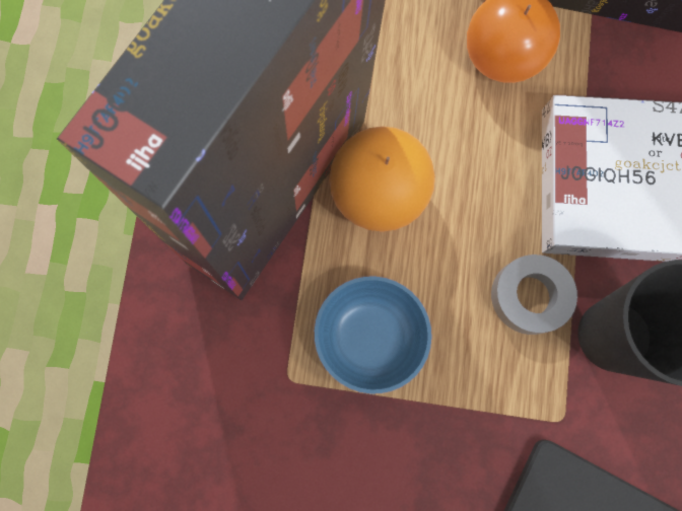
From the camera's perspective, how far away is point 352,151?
1.604 ft

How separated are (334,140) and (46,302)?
3.650ft

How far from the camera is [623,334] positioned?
1.425 ft

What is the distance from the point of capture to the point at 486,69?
21.41 inches

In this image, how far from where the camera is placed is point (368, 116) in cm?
56.8

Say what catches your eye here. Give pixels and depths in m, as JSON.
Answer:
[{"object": "bowl", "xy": [372, 335], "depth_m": 0.525}, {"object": "cup", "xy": [671, 326], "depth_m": 0.509}, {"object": "box", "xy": [228, 122], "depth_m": 0.271}]

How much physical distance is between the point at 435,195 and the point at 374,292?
102mm

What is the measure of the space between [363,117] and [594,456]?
1.074ft

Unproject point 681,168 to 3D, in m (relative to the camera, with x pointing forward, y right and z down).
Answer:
(0.535, 0.270, -0.069)

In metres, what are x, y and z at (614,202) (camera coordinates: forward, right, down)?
(0.528, 0.216, -0.042)

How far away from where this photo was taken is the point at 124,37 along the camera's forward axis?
151.9cm

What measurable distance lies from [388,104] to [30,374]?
1121 mm

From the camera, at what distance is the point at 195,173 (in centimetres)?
27.0

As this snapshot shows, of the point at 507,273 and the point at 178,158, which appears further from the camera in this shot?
the point at 507,273

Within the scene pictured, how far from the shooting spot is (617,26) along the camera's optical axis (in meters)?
0.59

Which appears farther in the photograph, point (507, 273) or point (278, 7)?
point (507, 273)

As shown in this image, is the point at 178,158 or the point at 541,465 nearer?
the point at 178,158

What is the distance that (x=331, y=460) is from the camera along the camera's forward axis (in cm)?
51.0
